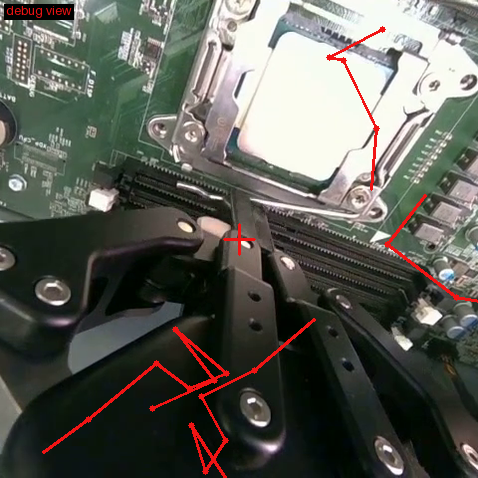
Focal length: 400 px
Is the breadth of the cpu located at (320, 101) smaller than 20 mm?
no

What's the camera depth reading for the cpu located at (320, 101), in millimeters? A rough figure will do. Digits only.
135

